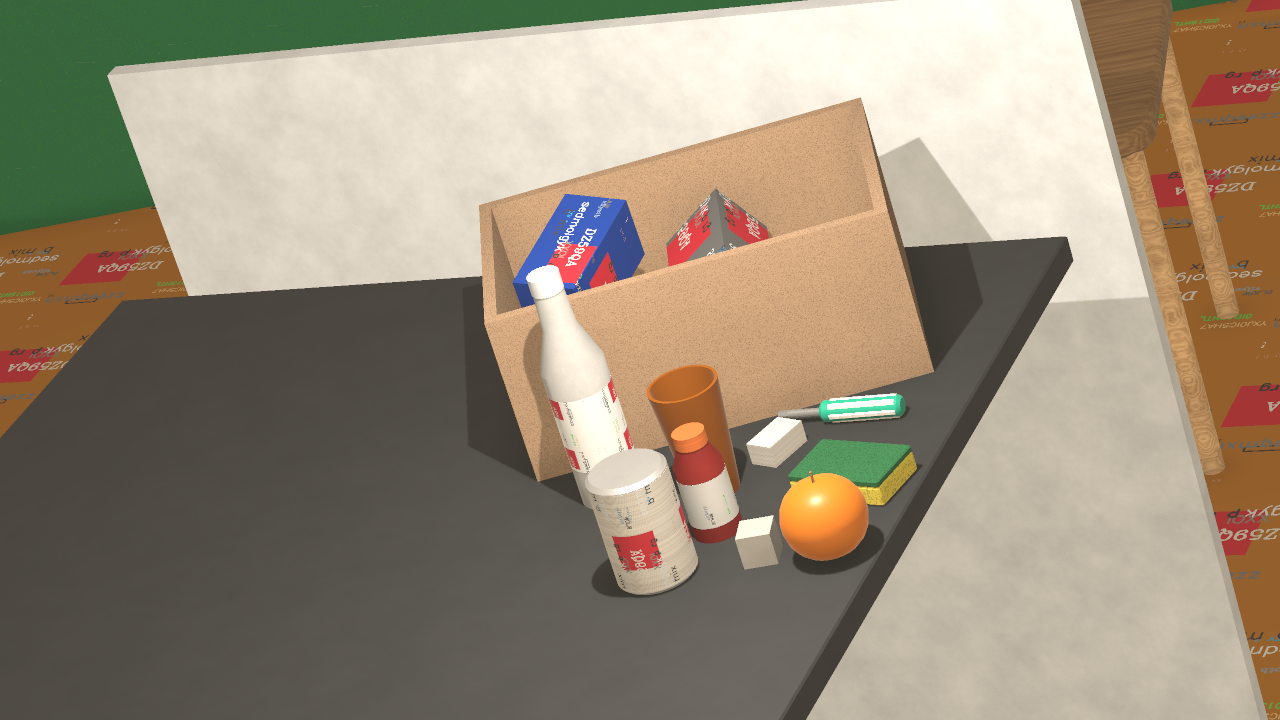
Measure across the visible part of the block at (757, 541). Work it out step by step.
Actual size ≈ 4.3 cm
Edges: (754, 518), (762, 566)
Apparent size = sqrt((762 - 754)^2 + (566 - 518)^2) = 49 px
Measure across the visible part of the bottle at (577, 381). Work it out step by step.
Actual size ≈ 18.6 cm
Edges: (540, 268), (603, 458)
Apparent size = sqrt((603 - 540)^2 + (458 - 268)^2) = 200 px
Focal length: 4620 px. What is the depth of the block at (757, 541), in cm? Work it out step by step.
Depth = focal length * actual size / apparent size = 4620 * 4.3 / 49 = 405.4 cm
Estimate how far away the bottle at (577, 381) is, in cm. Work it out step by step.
Depth = focal length * actual size / apparent size = 4620 * 18.6 / 200 = 429.7 cm
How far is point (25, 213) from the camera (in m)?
7.107
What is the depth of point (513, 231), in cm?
443.5
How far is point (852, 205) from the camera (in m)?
4.440
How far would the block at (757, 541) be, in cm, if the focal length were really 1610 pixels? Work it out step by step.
Depth = focal length * actual size / apparent size = 1610 * 4.3 / 49 = 141.3 cm
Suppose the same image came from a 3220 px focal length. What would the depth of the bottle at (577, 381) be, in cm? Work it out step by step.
Depth = focal length * actual size / apparent size = 3220 * 18.6 / 200 = 299.5 cm
